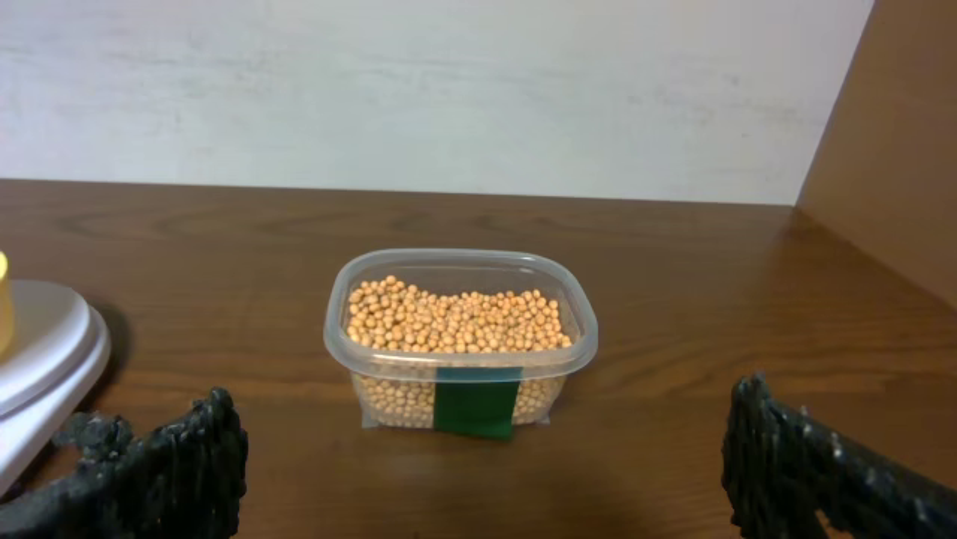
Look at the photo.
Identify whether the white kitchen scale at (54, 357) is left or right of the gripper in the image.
Left, as far as I can tell.
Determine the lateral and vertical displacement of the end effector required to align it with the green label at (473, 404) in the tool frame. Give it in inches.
You'd move 0.1 in left and 4.6 in down.
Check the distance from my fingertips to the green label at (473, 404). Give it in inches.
About 7.4 in straight-line.
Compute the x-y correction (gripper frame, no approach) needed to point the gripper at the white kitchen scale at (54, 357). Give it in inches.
Shift 9.6 in left and 3.6 in down.
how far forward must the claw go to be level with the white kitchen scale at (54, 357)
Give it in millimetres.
Looks like 157 mm.
